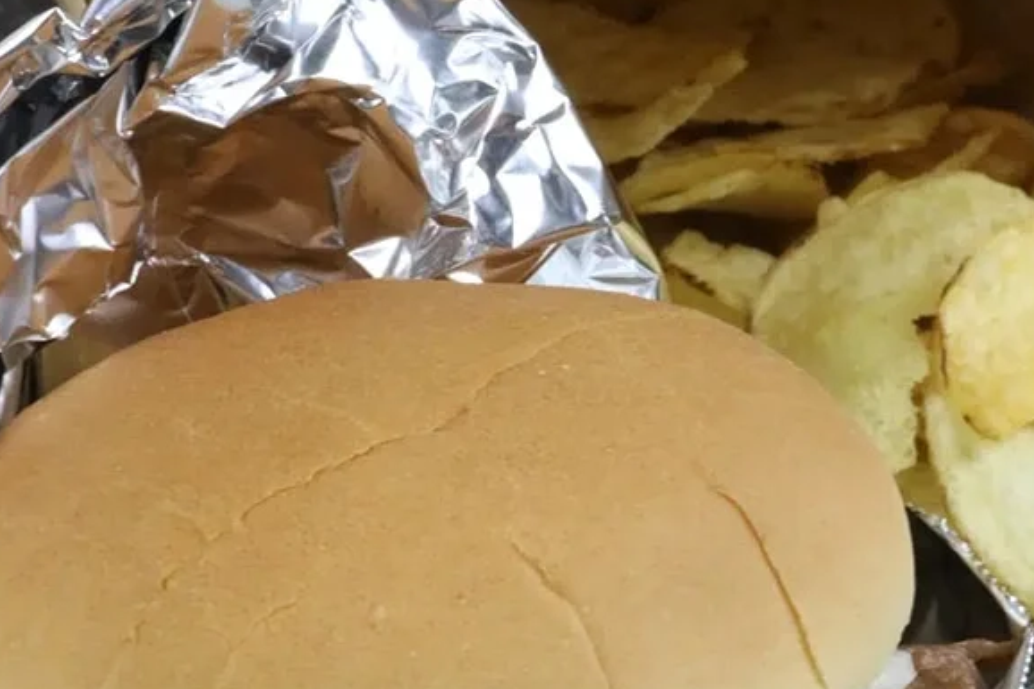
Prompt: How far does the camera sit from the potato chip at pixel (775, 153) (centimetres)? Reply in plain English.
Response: The distance from the camera to the potato chip at pixel (775, 153) is 41.7 cm.

